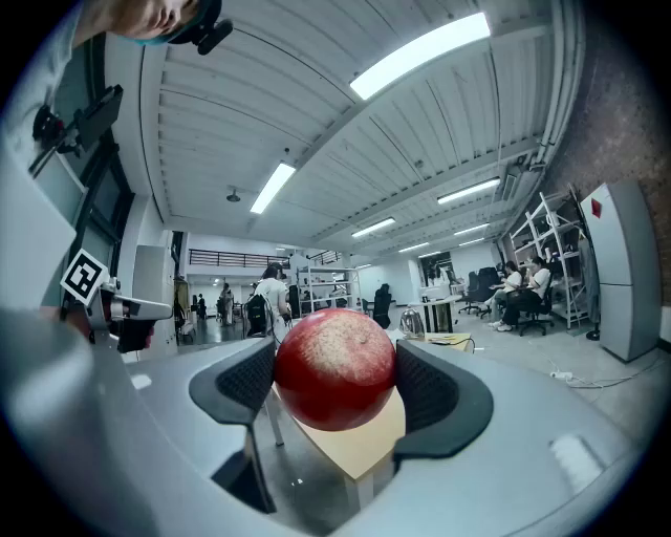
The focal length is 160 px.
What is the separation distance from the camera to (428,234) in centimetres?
479.4

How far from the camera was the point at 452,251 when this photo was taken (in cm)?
447.5

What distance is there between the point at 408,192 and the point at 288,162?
2.195 meters

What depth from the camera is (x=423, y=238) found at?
495.1 cm

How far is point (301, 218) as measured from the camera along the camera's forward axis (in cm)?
354.3

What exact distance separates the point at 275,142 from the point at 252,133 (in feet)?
0.945

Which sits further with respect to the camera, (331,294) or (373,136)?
(331,294)

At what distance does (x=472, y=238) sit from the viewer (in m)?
3.987

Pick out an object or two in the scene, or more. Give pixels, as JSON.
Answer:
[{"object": "apple", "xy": [336, 367]}]

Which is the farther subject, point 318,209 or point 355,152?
point 318,209

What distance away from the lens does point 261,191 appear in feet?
6.157

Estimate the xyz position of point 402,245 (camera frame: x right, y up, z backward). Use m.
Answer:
(2.275, 0.592, -5.205)

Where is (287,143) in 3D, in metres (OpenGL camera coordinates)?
(-0.583, 1.444, -1.591)

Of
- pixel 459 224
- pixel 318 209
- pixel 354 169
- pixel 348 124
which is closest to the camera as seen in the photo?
pixel 348 124

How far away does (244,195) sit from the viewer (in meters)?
2.404

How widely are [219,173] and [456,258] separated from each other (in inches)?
244.18

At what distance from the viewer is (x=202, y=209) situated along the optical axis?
8.068 ft

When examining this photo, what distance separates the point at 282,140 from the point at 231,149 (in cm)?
66.3
